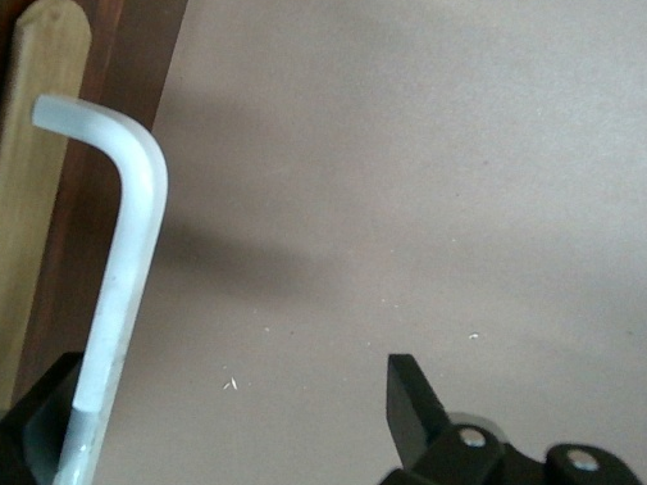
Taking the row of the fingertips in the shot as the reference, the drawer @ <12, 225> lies above it.
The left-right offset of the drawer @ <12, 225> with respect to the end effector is 2 in to the left.
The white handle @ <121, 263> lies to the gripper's left.
